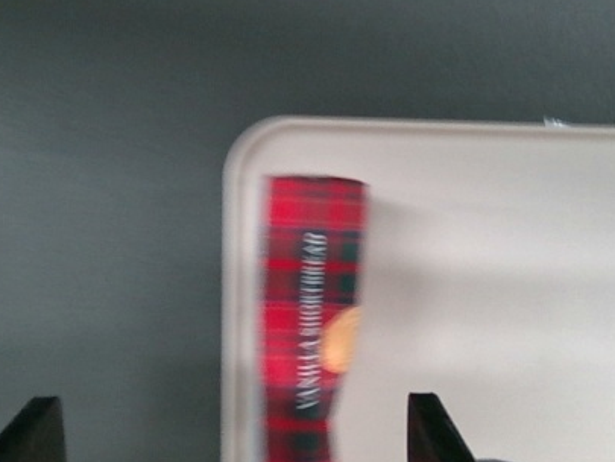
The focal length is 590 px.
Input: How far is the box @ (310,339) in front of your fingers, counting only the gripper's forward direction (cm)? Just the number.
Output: 6.6
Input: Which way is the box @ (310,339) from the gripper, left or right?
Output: right
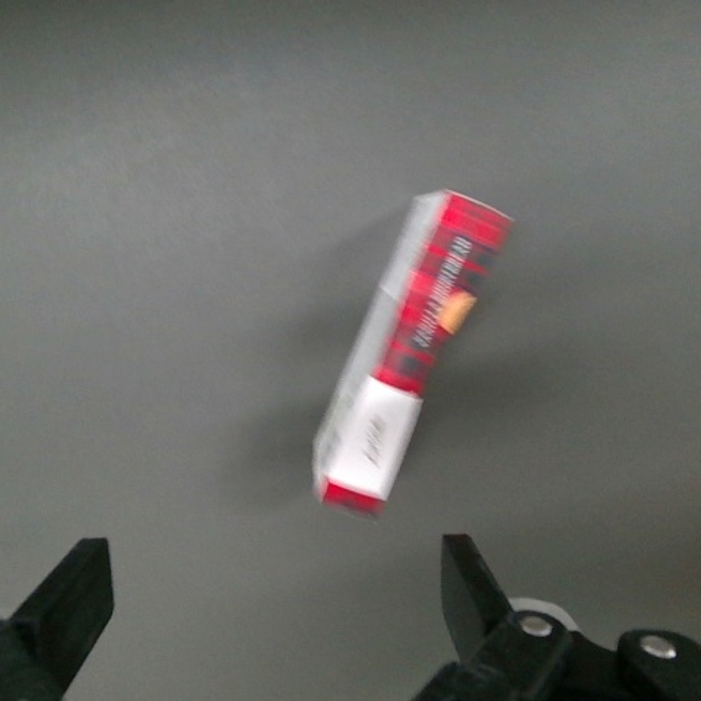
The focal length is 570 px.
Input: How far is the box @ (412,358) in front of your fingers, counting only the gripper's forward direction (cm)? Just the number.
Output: 19.0
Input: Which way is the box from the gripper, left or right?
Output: right
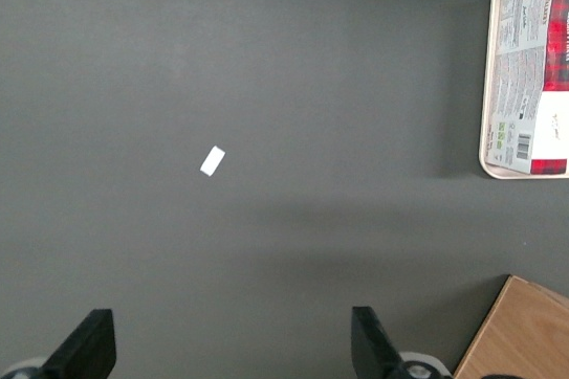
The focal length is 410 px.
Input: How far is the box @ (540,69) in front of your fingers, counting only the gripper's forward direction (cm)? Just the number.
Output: 29.4
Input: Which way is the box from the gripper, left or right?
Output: right
